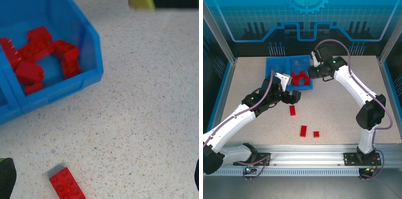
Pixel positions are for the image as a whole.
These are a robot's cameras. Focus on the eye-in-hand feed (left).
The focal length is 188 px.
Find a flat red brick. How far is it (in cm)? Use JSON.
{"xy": [69, 191], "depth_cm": 27.6}
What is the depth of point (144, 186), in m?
0.320
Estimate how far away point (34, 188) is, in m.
0.287
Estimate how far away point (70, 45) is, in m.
0.371
